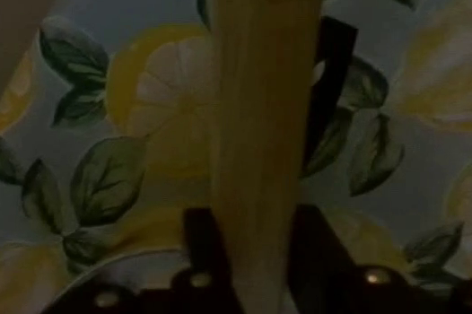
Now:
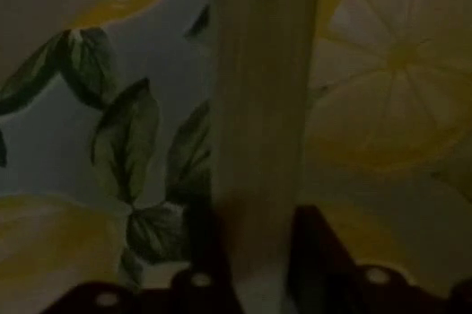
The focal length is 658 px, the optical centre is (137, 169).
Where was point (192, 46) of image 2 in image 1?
[58, 131]
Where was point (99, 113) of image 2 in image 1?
[19, 187]
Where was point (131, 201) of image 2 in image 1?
[60, 232]
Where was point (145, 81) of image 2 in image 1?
[39, 161]
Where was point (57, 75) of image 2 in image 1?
out of view
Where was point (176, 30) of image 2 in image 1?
[44, 124]
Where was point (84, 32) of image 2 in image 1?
out of view
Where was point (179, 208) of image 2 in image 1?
[91, 228]
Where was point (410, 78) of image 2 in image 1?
[195, 112]
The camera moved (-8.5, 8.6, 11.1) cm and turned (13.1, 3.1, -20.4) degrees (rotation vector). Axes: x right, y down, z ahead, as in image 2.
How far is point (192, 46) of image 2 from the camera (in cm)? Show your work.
Same point in image 1: (58, 131)
Lens distortion: small
Corrected for the turn = (58, 131) rotated by (-13.1, -3.1, 20.4) degrees = (13, 247)
Shift in y = 247 - 46 = 201 px
Pixels from centre = 247 - 169 = 78 px
Depth = (focal length * move down - pixels from centre * move ahead) / shift = (658 * 8.6 - 78 * 11.1) / 201 = (5658.8 - 865.8) / 201 = 4793 / 201 = 23.8 cm
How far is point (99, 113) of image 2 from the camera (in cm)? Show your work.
Same point in image 1: (19, 187)
Lens distortion: small
Corrected for the turn = (19, 187) rotated by (-13.1, -3.1, 20.4) degrees = (-47, 288)
Shift in y = 288 - 113 = 175 px
Pixels from centre = 288 - 169 = 119 px
Depth = (focal length * move down - pixels from centre * move ahead) / shift = (658 * 8.6 - 119 * 11.1) / 175 = (5658.8 - 1320.9) / 175 = 4337.9 / 175 = 24.8 cm
